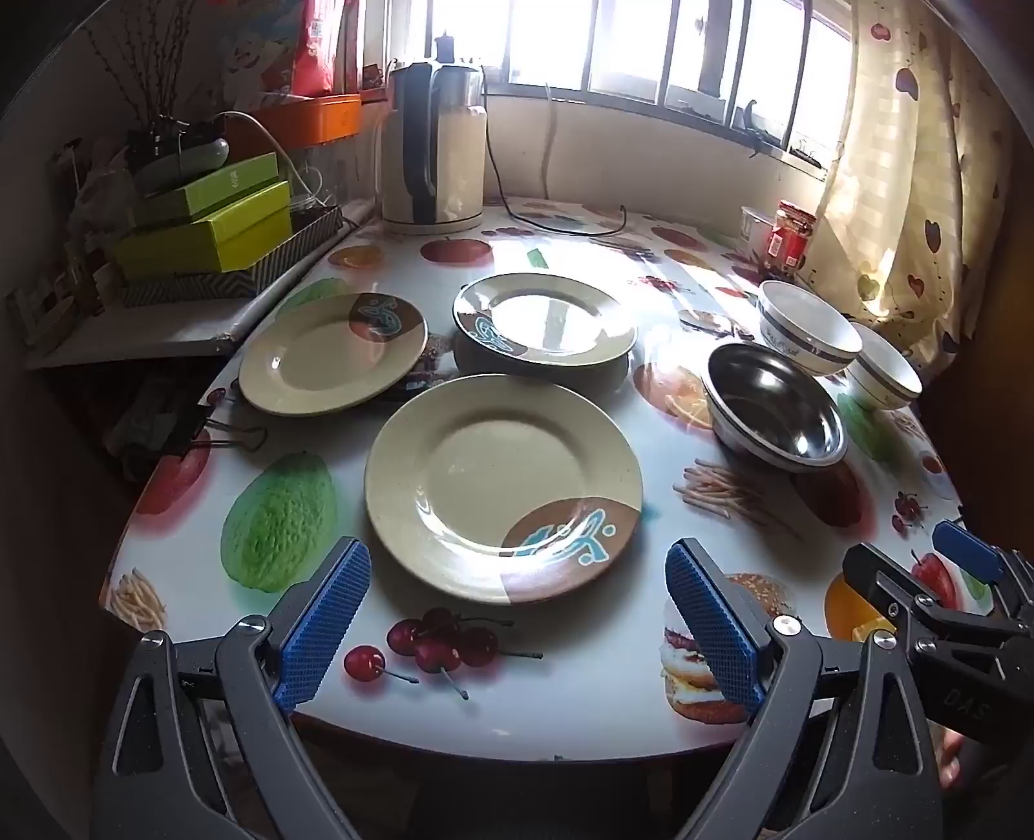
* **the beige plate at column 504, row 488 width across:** 5.8 inches
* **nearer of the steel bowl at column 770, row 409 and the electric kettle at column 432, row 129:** the steel bowl
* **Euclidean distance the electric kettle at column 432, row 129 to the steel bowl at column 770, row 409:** 16.9 inches
